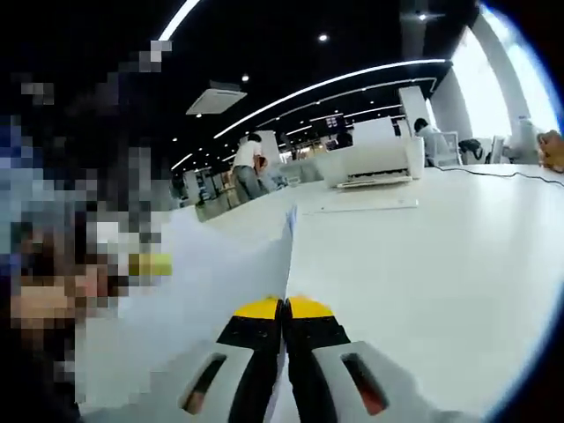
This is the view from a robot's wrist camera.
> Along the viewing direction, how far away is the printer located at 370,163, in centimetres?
62.3 centimetres from the camera.
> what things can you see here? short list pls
White table, white sheet, white machine, dark cable, people, ceiling lights, windows
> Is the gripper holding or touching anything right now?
It looks to be pinching the edge of a thin white sheet between its fingertips.
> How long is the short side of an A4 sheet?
210 mm
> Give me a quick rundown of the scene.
It's a wide-angle view across a white table in a large indoor space with a dark ceiling and strip lights. A white machine sits on the table, people are in the background, and bright windows are on the right. Part of the left side is pixelated.
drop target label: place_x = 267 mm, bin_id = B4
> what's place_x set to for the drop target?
267 mm
